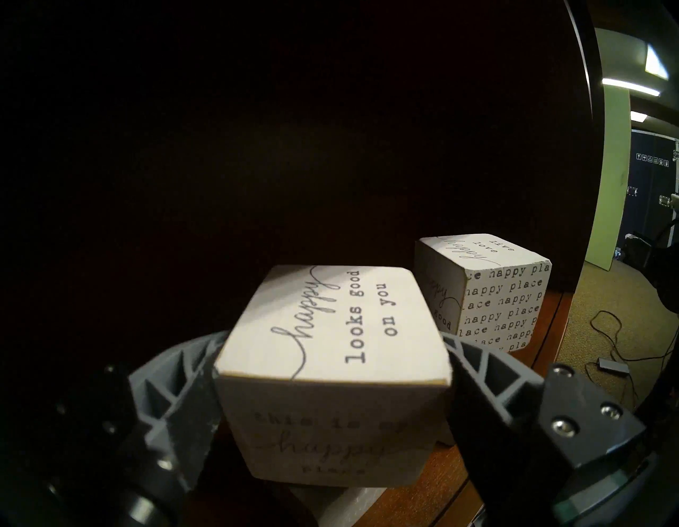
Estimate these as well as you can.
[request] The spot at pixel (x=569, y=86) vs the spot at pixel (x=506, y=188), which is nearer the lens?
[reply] spot at pixel (x=569, y=86)
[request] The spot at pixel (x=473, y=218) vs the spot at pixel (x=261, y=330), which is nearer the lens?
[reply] spot at pixel (x=261, y=330)
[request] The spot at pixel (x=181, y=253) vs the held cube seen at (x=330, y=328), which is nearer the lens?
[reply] held cube seen at (x=330, y=328)
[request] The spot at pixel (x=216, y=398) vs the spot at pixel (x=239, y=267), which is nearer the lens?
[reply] spot at pixel (x=216, y=398)
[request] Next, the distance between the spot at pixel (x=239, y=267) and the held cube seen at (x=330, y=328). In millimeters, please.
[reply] 232
